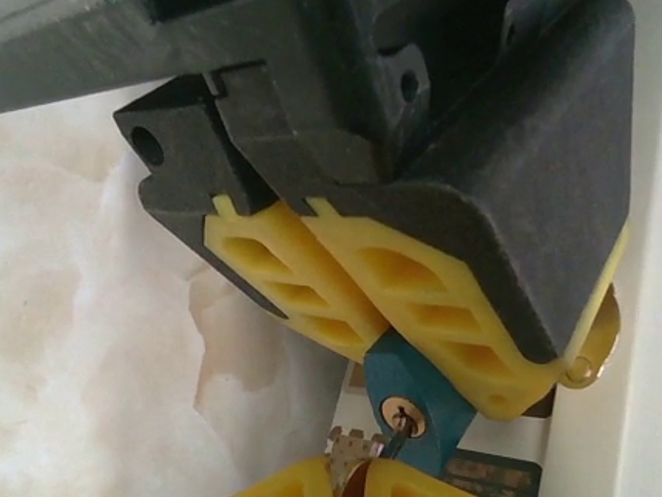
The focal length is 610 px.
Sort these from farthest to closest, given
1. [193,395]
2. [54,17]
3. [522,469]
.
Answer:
1. [193,395]
2. [522,469]
3. [54,17]

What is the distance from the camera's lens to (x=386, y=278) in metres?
0.078

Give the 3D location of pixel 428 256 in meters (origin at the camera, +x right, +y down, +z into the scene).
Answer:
(0.011, 0.001, 0.068)

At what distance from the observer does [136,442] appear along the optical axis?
6.01 inches

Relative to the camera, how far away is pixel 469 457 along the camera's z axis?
11.9cm

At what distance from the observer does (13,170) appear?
148mm

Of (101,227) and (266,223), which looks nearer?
(266,223)

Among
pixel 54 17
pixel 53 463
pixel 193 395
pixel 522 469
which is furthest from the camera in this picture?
pixel 193 395

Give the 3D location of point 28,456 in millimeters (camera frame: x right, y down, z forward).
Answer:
(-70, 48, 140)

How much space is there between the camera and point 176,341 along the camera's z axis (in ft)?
0.532

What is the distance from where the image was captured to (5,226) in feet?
0.475

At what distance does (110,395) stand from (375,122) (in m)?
0.123

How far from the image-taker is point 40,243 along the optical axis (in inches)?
5.84

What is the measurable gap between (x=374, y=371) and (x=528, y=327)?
3.2 centimetres

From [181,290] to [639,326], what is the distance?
11.2cm

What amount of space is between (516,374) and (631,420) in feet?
0.135

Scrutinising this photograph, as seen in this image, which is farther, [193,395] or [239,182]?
[193,395]

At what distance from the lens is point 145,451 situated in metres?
0.153

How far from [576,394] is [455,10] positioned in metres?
0.077

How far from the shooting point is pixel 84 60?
0.235 feet

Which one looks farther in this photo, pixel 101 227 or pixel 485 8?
pixel 101 227

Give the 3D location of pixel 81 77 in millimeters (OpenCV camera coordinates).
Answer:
(-30, -21, 74)

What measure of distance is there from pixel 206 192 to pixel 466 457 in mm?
76
